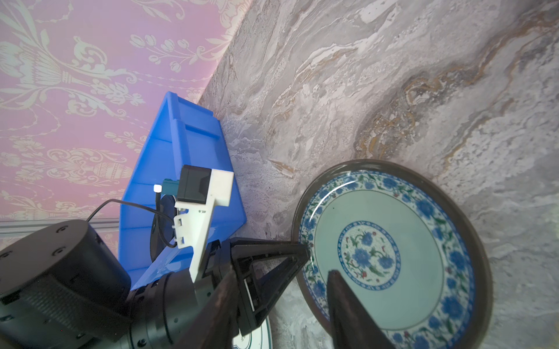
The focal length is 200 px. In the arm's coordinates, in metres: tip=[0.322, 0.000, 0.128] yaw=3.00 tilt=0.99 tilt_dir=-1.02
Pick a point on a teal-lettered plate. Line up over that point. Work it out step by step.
Teal-lettered plate: pixel (377, 229)
Spot straight below the gripper: (367, 253)
Error right in the picture ≈ 0.011 m
Error up in the picture ≈ 0.019 m
Picture right, in the arm's axes = (cos(yaw), sin(yaw)) = (cos(3.00), sin(3.00)) = (-0.990, 0.141)
Picture up, in the arm's axes = (-sin(yaw), cos(yaw)) = (-0.141, -0.990)
Move = error right * picture right + error up * picture up = 0.011 * (-0.990, 0.141) + 0.019 * (-0.141, -0.990) = (-0.014, -0.017) m
New position = tip + move = (0.322, 0.000) + (-0.014, -0.017) = (0.308, -0.017) m
Length of the move = sqrt((-0.014)^2 + (-0.017)^2) = 0.022 m
Already lined up (within 0.02 m)? 0.022 >= 0.02, so no
